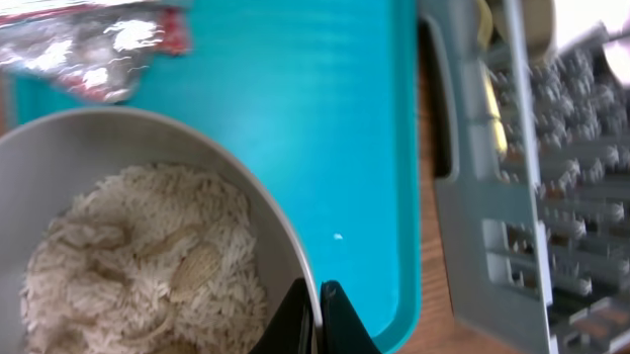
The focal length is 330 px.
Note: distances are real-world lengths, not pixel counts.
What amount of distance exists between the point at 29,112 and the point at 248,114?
0.143 m

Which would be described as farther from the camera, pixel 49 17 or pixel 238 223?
pixel 49 17

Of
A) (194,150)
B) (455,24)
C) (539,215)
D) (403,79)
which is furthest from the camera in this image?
(403,79)

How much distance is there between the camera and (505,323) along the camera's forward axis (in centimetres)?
29.3

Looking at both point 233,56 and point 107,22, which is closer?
point 107,22

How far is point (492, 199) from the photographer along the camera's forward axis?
276mm

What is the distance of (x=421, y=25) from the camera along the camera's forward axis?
12.14 inches

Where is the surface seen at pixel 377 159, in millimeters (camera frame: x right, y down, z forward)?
(59, -17, 308)

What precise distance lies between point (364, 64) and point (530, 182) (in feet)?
0.550

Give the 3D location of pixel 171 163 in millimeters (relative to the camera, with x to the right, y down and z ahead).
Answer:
(-48, -5, 110)

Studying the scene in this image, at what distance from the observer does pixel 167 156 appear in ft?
0.355

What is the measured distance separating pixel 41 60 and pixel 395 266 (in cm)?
31.8

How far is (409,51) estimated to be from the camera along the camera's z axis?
0.989 feet

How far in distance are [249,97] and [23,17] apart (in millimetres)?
143

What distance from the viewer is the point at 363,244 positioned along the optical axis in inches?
12.08

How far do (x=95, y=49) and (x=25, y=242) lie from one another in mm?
162

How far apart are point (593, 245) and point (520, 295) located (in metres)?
0.207

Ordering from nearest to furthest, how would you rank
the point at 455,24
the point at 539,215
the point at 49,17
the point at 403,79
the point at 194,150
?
the point at 194,150 < the point at 49,17 < the point at 539,215 < the point at 455,24 < the point at 403,79

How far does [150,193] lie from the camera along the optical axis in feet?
0.358

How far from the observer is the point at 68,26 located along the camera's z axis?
0.201 metres

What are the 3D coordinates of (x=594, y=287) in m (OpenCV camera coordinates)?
(0.307, 0.122, 0.356)

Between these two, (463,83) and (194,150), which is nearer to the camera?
(194,150)

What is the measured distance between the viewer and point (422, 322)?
0.337m
